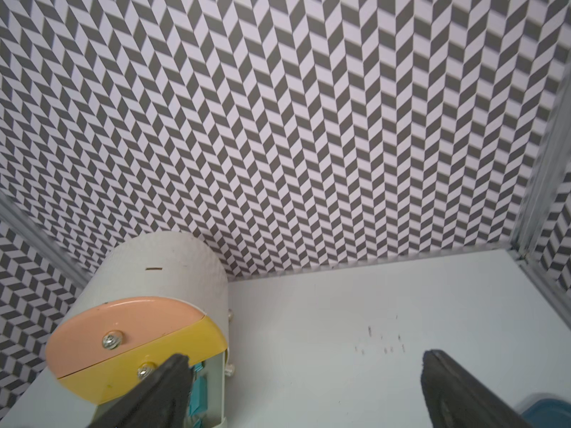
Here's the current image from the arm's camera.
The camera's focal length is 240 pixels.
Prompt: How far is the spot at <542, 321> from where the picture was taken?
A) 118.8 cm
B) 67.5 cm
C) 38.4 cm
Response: C) 38.4 cm

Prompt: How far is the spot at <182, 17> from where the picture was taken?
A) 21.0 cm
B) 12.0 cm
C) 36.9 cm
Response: C) 36.9 cm

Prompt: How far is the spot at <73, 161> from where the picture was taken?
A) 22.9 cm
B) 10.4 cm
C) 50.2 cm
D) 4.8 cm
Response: C) 50.2 cm

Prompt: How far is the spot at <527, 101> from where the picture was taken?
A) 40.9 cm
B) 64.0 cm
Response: A) 40.9 cm

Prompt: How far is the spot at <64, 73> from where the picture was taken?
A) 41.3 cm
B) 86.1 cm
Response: A) 41.3 cm

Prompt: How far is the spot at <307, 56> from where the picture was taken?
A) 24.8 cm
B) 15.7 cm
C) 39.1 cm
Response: C) 39.1 cm

